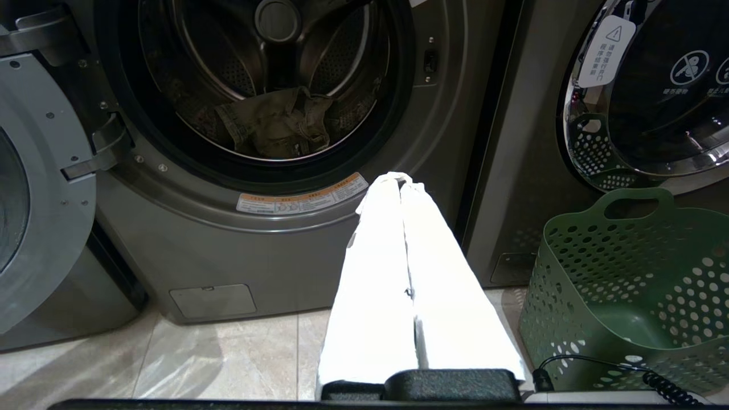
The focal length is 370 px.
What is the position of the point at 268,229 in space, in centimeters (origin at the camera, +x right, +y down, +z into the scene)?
(-17.6, 3.7, 68.6)

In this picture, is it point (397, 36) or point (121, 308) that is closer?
point (397, 36)

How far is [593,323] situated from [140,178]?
2.365 feet

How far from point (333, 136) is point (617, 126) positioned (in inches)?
19.77

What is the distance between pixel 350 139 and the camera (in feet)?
2.346

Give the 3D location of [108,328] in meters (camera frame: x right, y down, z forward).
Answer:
(-0.577, 0.270, 0.836)

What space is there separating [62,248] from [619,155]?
898mm

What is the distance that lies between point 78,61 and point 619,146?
841mm

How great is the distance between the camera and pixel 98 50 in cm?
48.2

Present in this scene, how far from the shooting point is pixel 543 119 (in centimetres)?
61.1

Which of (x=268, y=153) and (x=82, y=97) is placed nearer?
(x=82, y=97)

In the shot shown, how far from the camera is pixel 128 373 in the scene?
30.78 inches

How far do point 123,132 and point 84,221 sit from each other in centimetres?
13.9

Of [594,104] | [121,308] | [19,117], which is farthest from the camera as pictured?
[121,308]

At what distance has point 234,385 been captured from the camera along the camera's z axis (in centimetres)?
76.6

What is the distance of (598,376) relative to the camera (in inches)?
23.08

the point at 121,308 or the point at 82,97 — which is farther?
the point at 121,308

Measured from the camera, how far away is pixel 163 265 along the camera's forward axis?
70.7 centimetres

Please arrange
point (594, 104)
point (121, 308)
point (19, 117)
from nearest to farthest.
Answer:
point (19, 117) < point (594, 104) < point (121, 308)

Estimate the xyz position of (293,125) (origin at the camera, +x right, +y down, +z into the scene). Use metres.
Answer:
(-0.144, -0.171, 0.761)

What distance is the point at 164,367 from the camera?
790mm

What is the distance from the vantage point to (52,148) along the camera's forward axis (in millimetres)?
458

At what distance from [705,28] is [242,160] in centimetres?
75.7
